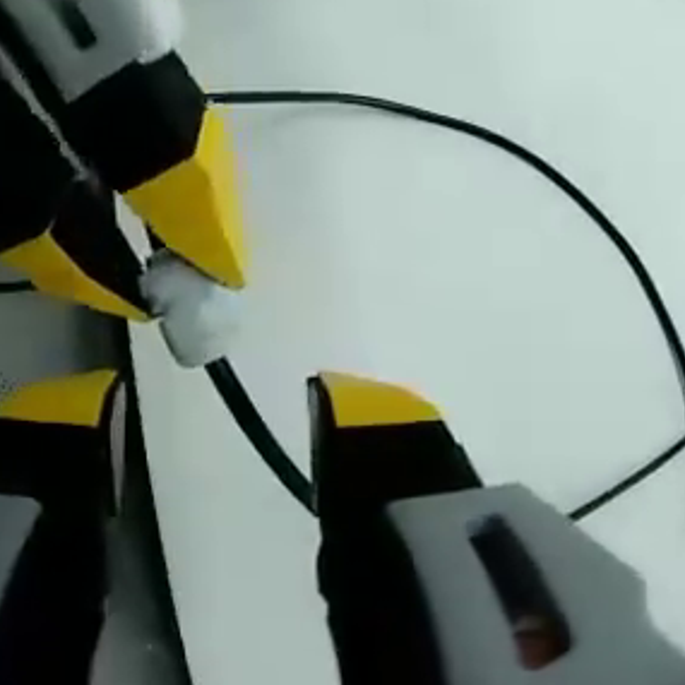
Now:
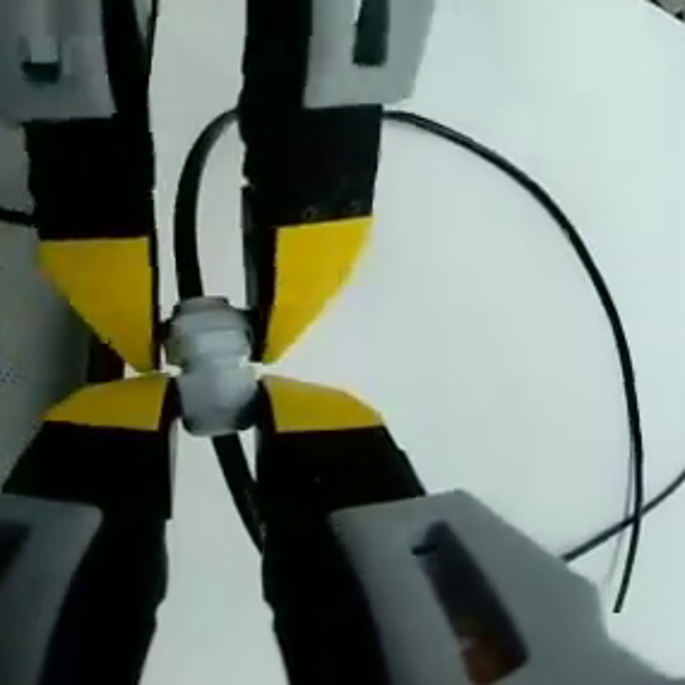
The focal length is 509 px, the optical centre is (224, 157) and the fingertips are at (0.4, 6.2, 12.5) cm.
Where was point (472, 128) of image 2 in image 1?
[418, 99]
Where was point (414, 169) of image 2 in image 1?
[366, 153]
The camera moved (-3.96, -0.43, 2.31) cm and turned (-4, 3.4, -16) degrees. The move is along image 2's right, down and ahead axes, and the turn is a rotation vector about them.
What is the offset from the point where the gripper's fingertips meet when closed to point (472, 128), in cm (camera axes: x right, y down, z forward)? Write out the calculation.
In image 1: (418, 99)
Lens distortion: too large to triangulate
Depth ≈ 30.9 cm
Right of the camera ≈ 16.5 cm
Down from the camera ≈ -1.9 cm
Offset = (right, down, depth) − fingertips = (16.5, -1.9, 30.9) − (0.4, 6.2, 12.5) = (16.1, -8.1, 18.4) cm
Between the fingers? no
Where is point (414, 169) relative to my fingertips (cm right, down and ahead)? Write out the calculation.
In image 1: (366, 153)
Lens distortion: too large to triangulate
Depth ≈ 28.2 cm
Right of the camera ≈ 11.1 cm
Down from the camera ≈ 0.7 cm
Offset = (right, down, depth) − fingertips = (11.1, 0.7, 28.2) − (0.4, 6.2, 12.5) = (10.7, -5.5, 15.7) cm
Between the fingers? no
